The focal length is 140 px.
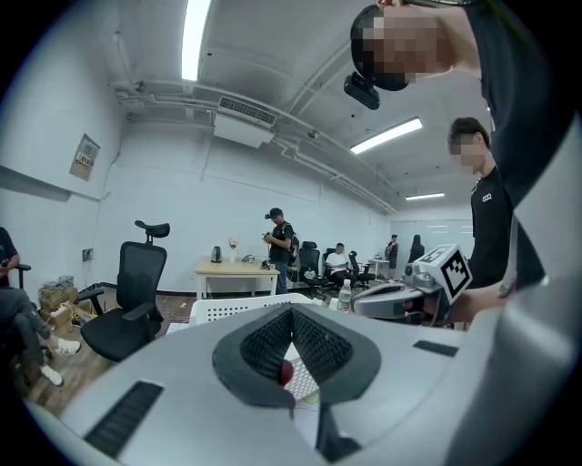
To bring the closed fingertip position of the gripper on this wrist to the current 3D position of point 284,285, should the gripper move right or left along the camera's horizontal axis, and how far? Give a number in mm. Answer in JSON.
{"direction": "left", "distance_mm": 89}

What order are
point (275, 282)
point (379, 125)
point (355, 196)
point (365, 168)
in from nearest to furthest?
point (275, 282)
point (379, 125)
point (365, 168)
point (355, 196)

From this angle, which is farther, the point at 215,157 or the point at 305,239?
the point at 305,239

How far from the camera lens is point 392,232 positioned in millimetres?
4582

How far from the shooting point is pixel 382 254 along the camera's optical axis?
4.79 meters

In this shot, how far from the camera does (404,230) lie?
420.1 cm

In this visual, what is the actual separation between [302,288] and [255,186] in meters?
2.42

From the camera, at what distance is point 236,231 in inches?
94.05

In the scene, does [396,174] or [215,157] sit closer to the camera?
[215,157]

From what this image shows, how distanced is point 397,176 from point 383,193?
81.9 cm

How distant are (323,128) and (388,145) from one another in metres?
1.64

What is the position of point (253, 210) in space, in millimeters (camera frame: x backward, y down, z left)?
(-2524, -464, 686)

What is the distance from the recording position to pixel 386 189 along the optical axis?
415.5 centimetres

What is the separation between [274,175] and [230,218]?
1.26m

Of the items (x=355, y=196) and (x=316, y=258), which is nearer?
(x=316, y=258)

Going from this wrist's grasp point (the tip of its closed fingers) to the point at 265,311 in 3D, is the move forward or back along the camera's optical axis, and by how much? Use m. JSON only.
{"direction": "back", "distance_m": 0.019}

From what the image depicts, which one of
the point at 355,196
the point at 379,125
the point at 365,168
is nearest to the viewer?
the point at 379,125

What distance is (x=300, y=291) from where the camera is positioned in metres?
2.89

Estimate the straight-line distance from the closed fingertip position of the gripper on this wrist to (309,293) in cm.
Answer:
309.9

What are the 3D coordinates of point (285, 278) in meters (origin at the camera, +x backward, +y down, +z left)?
(-2.026, 0.663, 0.068)

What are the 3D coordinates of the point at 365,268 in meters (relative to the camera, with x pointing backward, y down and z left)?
(-3.230, 0.869, -1.943)

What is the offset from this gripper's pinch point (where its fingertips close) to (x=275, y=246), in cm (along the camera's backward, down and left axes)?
(-193.9, 11.1, 22.6)

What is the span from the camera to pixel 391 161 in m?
3.05

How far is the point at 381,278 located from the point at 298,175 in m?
4.32

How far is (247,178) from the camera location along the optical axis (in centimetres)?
244.8

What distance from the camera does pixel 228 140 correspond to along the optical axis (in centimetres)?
221.5

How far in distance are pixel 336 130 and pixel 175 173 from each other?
3264 mm
